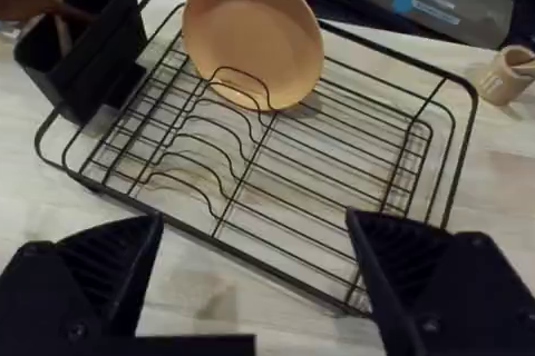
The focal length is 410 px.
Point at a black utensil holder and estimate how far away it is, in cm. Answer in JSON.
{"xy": [86, 79], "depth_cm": 43.7}
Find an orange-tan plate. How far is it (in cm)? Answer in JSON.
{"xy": [250, 27], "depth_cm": 47.2}
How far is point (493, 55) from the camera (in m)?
0.607
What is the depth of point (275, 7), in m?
0.444
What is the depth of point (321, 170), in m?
0.509
